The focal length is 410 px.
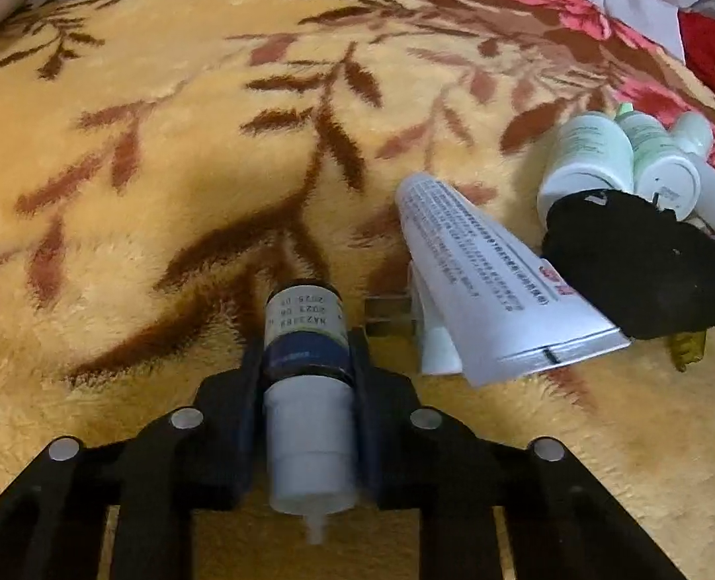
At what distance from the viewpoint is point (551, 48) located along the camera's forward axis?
0.32m

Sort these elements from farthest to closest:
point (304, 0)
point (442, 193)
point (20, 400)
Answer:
point (304, 0) → point (442, 193) → point (20, 400)

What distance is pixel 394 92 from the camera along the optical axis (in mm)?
210

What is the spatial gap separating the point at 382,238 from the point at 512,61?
229 millimetres

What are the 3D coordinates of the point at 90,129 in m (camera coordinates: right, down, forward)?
(-0.133, -0.079, 0.161)

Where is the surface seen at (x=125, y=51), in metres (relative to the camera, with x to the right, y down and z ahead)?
(-0.164, -0.169, 0.220)

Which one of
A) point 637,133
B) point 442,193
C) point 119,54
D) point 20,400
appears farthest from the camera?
point 119,54

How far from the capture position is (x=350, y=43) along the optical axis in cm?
23.4

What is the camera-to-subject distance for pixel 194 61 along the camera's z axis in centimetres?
20.9

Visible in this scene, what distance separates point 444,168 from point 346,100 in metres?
0.06

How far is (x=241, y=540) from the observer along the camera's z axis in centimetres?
8.3

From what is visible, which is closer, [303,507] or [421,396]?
[303,507]

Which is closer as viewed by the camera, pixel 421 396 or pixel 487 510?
pixel 487 510

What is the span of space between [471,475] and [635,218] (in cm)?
10.3

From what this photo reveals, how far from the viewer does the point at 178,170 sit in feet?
0.51

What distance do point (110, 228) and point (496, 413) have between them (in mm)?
151

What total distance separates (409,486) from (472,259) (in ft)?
0.20

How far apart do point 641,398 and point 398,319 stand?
0.303ft

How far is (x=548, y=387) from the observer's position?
0.11 m

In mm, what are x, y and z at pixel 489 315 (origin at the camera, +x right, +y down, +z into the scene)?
(29, 6, 87)

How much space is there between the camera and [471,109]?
0.703 feet

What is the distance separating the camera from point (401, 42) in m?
0.25
